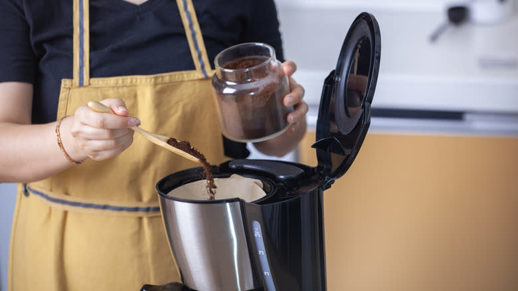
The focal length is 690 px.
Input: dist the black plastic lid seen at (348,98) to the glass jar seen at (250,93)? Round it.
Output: 0.14 m.
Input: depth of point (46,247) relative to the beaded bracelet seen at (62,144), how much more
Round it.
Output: 0.14 m.
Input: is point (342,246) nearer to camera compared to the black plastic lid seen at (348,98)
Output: No.
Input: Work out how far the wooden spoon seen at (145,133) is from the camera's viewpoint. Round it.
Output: 0.81 m.
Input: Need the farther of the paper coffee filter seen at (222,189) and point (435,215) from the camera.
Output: Point (435,215).
